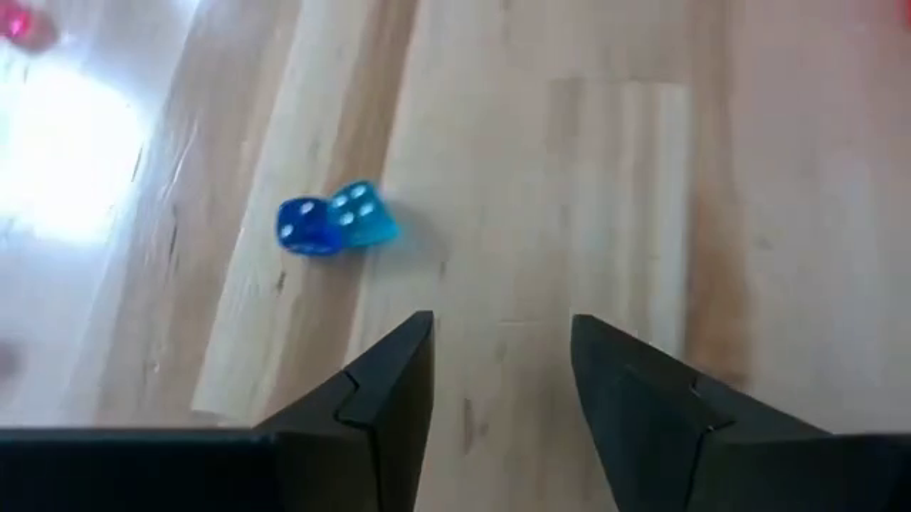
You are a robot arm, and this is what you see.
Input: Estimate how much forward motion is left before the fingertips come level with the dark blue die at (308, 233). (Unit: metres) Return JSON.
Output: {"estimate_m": 0.026}
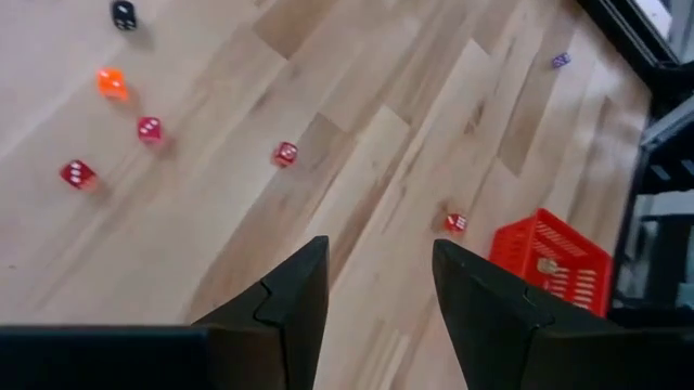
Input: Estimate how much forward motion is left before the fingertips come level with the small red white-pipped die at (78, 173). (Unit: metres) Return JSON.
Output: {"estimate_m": 0.105}
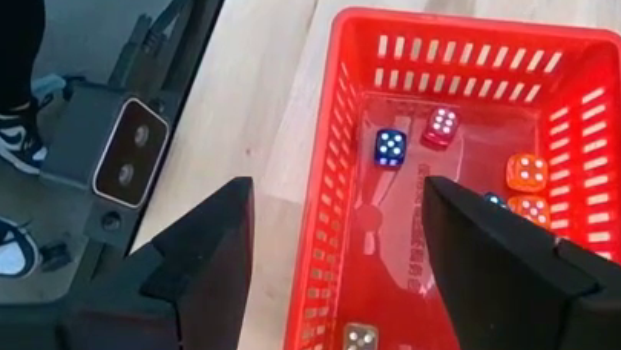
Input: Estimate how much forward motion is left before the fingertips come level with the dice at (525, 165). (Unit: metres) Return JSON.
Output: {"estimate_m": 0.100}
